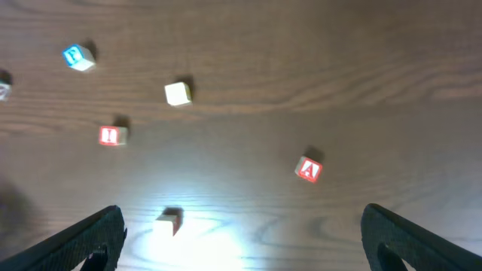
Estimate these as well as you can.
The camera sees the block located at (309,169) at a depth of 14.9 inches.
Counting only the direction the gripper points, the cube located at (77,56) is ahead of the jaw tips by 13.7 inches.
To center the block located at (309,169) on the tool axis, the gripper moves 4.2 inches right and 5.4 inches down.
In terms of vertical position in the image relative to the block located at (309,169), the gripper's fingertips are further down.
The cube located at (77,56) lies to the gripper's left.
